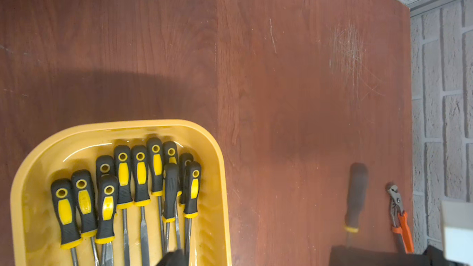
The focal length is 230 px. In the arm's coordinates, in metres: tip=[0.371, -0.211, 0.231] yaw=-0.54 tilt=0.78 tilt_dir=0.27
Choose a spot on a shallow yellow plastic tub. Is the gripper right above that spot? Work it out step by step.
Shallow yellow plastic tub: pixel (68, 151)
Where the gripper would land: (156, 182)
Offset right in the image ≈ -0.080 m
Offset up in the image ≈ 0.035 m
Image right, in the arm's axes = (cos(yaw), sin(yaw)) = (cos(-0.54), sin(-0.54)) = (0.858, -0.514)
Image up, in the arm's axes = (-sin(yaw), cos(yaw)) = (0.514, 0.858)
Move = offset right × image right + offset up × image up = -0.080 × (0.858, -0.514) + 0.035 × (0.514, 0.858) = (-0.051, 0.071) m
Target = tip + move = (0.371, -0.211) + (-0.051, 0.071) = (0.320, -0.140) m
Length of the move = √((-0.051)² + 0.071²) = 0.087 m
Lined up (within 0.02 m)? 0.087 ≥ 0.02, so no
